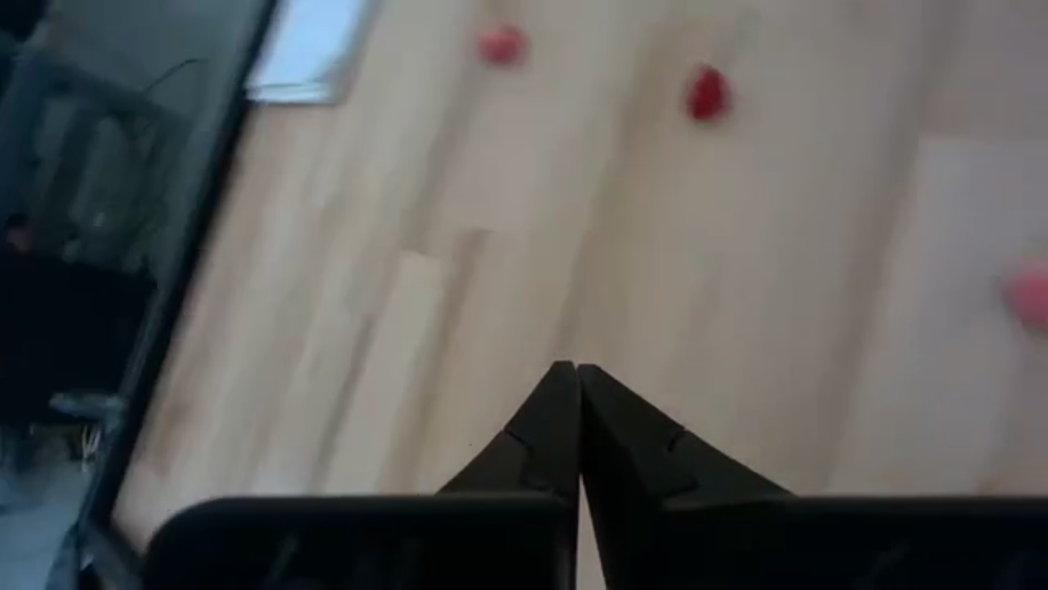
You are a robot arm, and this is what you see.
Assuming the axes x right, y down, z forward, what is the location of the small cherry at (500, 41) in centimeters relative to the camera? (-1.8, -16.8, 34.4)
